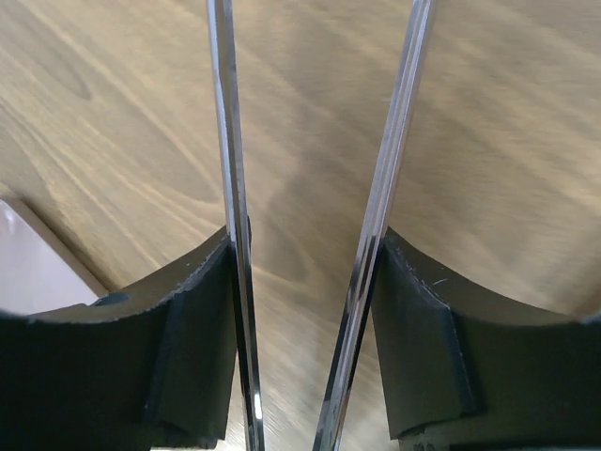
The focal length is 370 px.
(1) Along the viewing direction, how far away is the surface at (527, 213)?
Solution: It's 127 millimetres away.
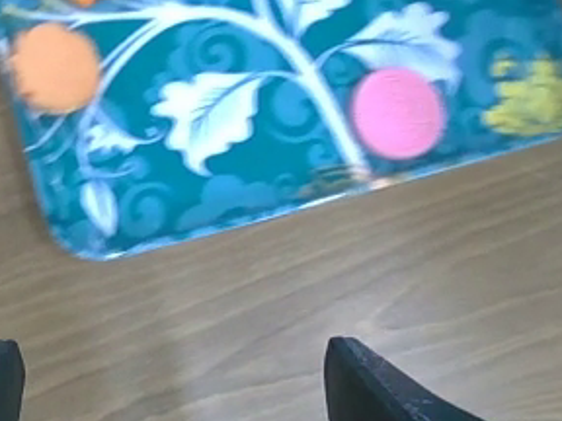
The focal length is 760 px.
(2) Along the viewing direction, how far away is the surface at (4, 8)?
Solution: It's 335 millimetres away.
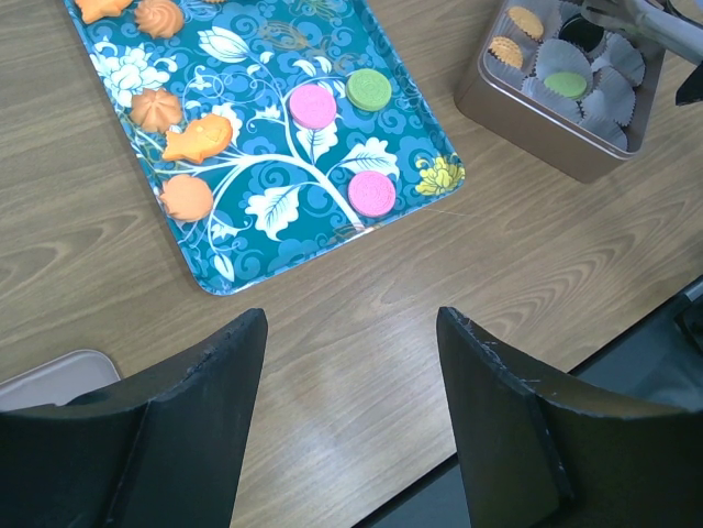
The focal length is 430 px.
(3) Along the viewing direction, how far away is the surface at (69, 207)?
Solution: It's 336 millimetres away.
